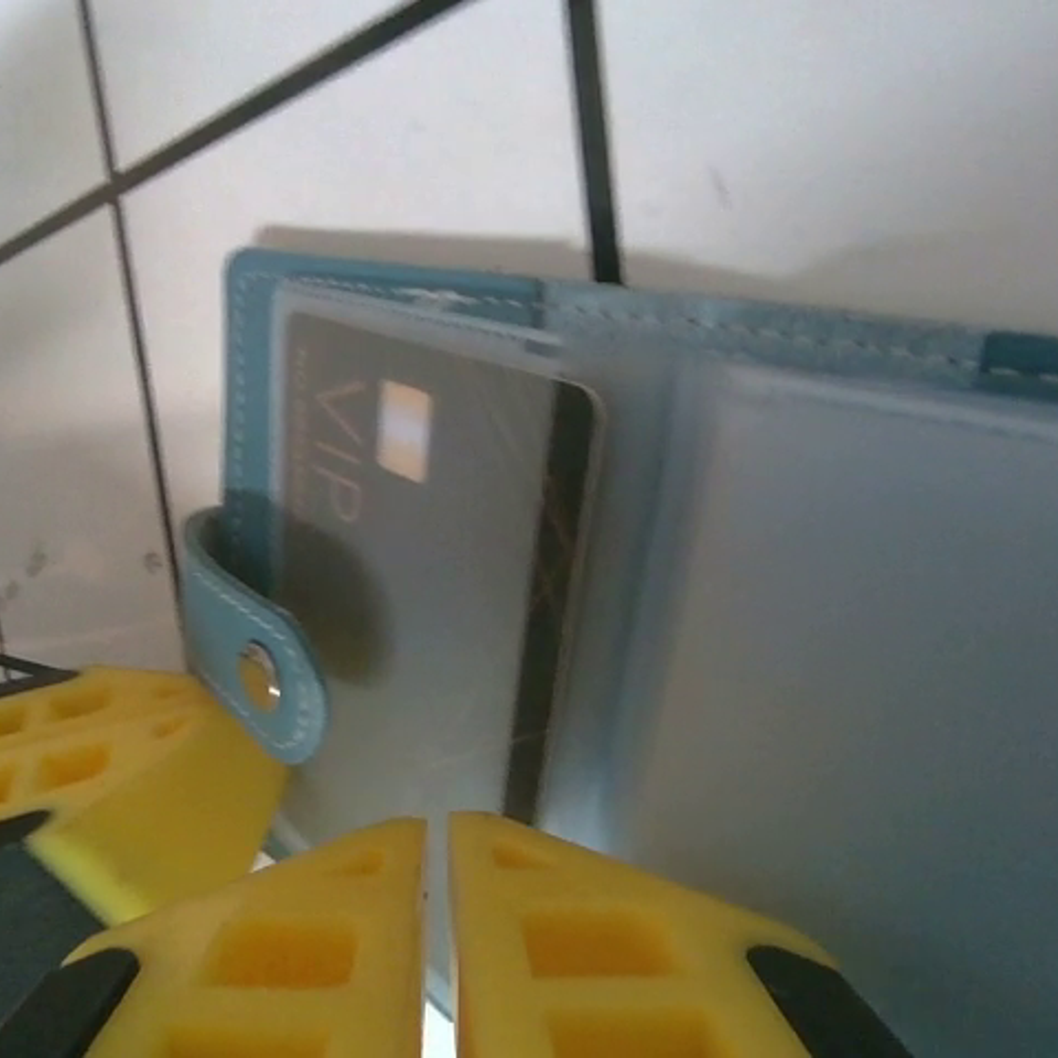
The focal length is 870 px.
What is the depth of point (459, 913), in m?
0.069
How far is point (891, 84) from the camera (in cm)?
7.2
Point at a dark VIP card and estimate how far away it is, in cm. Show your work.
Location: (433, 457)
Endpoints: (436, 344), (436, 807)
Span in the image = 807 − 344 = 463 px
True span ≈ 5.8 cm
Distance from the camera = focal length × true span / span in the image = 870 × 5.8 / 463 = 10.9 cm
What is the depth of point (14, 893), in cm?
10.8
